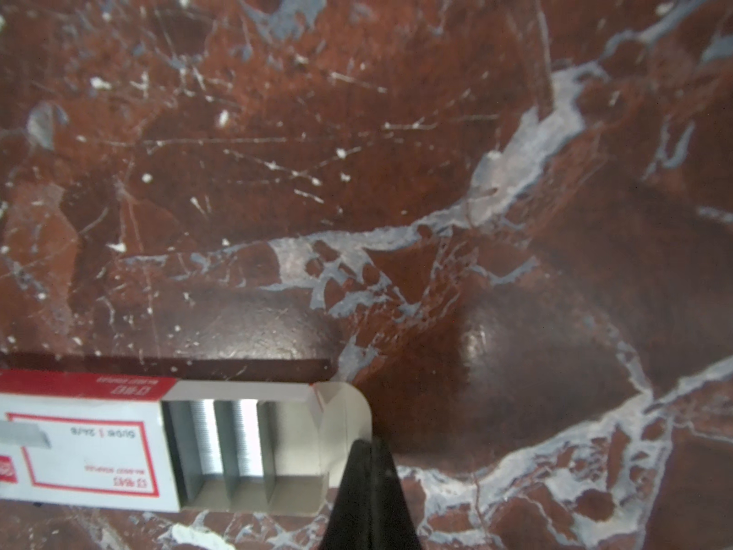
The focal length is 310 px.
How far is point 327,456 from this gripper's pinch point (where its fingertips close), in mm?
11

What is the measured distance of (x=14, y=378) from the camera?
0.307 ft

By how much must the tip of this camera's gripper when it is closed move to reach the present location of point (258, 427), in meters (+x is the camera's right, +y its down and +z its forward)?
(-0.031, -0.009, -0.003)

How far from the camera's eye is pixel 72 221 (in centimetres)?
8.5

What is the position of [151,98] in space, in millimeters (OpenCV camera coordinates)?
(-53, -40, 76)

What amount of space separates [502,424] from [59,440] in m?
0.134

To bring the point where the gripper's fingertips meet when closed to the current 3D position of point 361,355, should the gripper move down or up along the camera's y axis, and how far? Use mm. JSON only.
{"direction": "up", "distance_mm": 29}

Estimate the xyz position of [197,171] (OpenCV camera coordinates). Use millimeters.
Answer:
(-44, -25, 80)

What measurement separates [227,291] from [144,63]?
55 mm

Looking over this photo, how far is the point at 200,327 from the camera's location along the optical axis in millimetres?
92

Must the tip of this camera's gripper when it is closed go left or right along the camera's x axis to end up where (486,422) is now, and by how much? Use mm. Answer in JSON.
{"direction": "right", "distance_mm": 39}

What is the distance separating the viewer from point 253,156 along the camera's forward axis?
7.8cm

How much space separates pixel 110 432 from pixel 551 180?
13.7 centimetres

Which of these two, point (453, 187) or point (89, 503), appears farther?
point (89, 503)

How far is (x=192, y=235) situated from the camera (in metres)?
0.084

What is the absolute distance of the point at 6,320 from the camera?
0.094 m

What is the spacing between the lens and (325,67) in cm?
7.2

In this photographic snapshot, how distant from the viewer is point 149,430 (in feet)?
0.291

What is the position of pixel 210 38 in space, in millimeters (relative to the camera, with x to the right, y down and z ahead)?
(-36, -51, 72)

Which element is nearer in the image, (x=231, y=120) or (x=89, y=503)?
(x=231, y=120)

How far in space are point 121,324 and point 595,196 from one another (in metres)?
0.135

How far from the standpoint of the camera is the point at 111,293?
0.090 meters

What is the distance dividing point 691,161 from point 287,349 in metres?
0.112

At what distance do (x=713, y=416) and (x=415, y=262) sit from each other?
10.0cm
